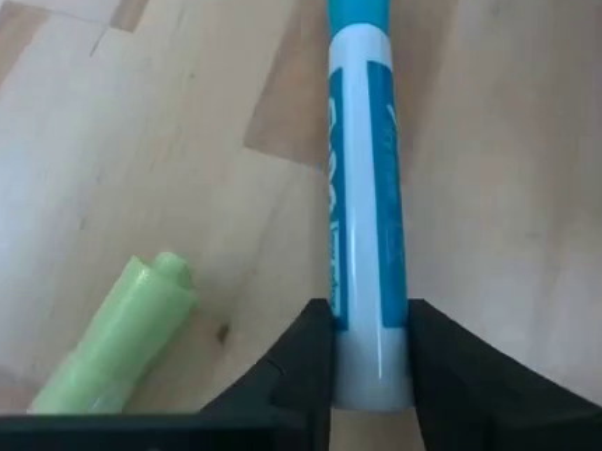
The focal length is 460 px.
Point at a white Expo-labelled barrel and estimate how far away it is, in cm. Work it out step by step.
Location: (368, 223)
Endpoints: (358, 24), (374, 409)
Span in the image = sqrt((374 - 358)**2 + (409 - 24)**2) = 385 px
Actual span ~ 8.9 cm
Depth = focal length * actual span / span in the image = 460 * 8.9 / 385 = 10.6 cm
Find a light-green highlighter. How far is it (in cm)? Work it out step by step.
Location: (115, 339)
Endpoints: (90, 323), (150, 365)
Span in the image = sqrt((150 - 90)**2 + (365 - 323)**2) = 73 px
Actual span ~ 1.7 cm
Depth = focal length * actual span / span in the image = 460 * 1.7 / 73 = 10.7 cm
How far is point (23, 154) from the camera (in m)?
0.130
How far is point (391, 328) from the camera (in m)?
0.093
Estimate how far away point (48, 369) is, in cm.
11.5
